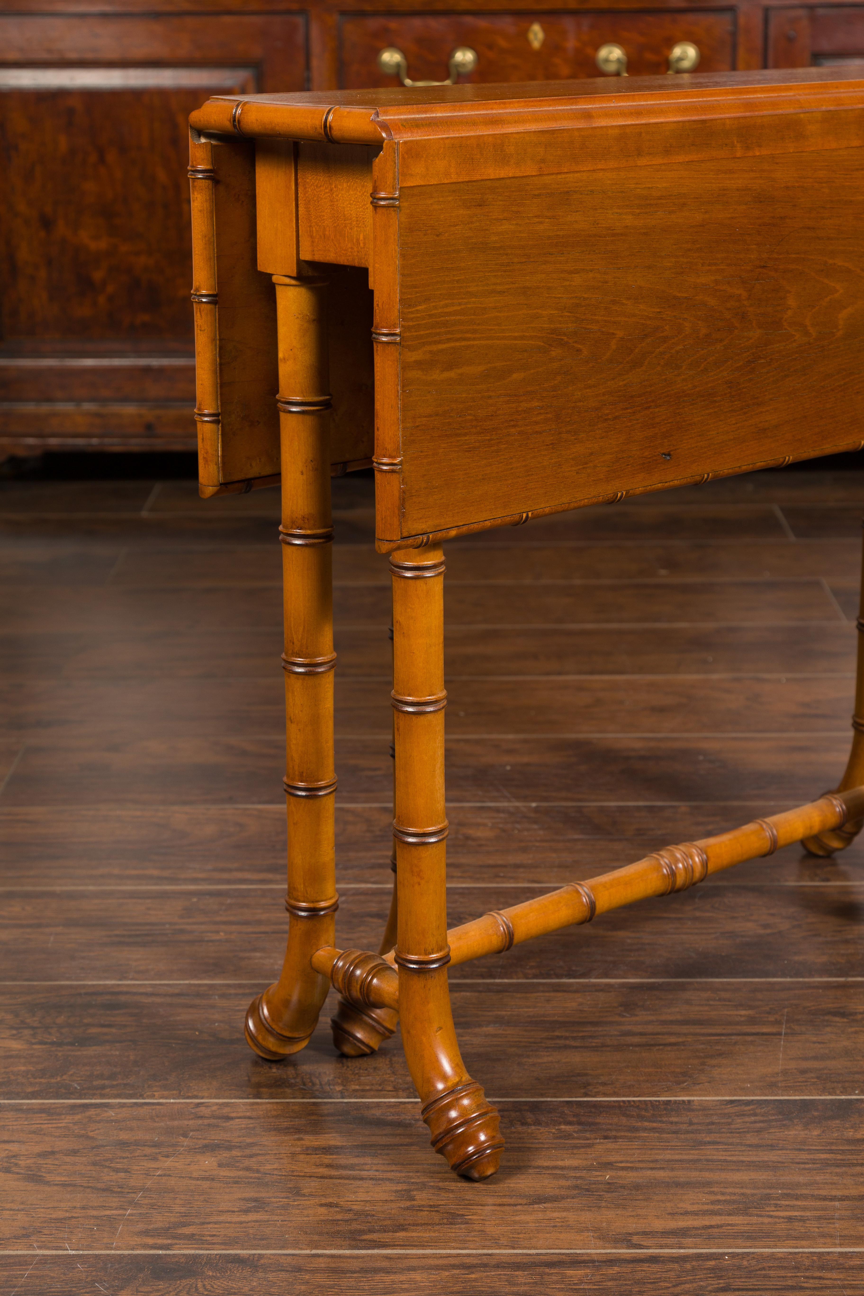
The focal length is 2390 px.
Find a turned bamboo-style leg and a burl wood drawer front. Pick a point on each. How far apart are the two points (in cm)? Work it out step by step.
Turned bamboo-style leg: pixel (305, 670), depth ≈ 177.2 cm
Burl wood drawer front: pixel (530, 44), depth ≈ 283.3 cm
Offset across the image ≈ 76.2 cm
Depth offset = 283.3 − 177.2 = 106.1 cm
Distance = √(offset across the image² + depth offset²) = √(76.2² + 106.1²) = 130.6 cm
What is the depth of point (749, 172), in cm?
170.7
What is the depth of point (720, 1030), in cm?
187.4
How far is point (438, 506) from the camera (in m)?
1.626
